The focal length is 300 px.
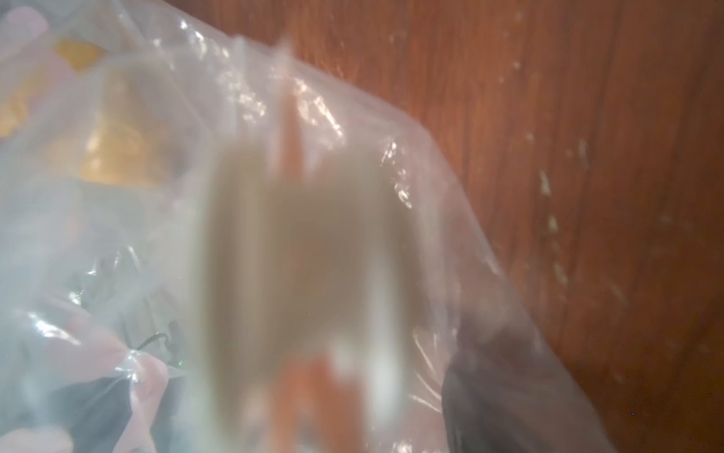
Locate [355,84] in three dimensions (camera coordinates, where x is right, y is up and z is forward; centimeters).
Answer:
(-0.2, 4.1, 9.3)

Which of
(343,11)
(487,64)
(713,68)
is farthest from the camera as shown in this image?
(343,11)

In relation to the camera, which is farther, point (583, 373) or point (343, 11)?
point (343, 11)

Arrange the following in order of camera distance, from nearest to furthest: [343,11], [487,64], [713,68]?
[713,68]
[487,64]
[343,11]

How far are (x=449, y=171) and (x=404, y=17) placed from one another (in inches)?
1.51

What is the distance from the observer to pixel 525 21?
0.187 feet

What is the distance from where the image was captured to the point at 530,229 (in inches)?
2.63

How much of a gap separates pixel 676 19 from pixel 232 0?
0.150 metres

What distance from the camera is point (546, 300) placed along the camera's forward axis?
6.9cm

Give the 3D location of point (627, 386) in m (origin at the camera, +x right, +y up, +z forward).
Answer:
(0.054, -0.030, 0.061)

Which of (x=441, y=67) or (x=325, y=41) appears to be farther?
(x=325, y=41)

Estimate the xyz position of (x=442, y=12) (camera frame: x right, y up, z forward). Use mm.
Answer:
(19, 46, 68)

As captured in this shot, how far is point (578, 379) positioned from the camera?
2.68 inches

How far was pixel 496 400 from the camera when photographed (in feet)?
0.239

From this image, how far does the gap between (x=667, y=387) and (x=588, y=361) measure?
0.48 inches

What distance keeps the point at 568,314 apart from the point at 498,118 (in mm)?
43

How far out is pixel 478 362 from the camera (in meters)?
0.083

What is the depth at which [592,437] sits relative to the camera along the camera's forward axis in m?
0.066

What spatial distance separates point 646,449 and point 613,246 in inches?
1.57

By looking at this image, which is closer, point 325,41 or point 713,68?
point 713,68

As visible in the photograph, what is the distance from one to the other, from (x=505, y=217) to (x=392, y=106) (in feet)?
0.138

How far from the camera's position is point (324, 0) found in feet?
0.308

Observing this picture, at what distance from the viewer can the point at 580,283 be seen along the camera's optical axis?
0.204 ft
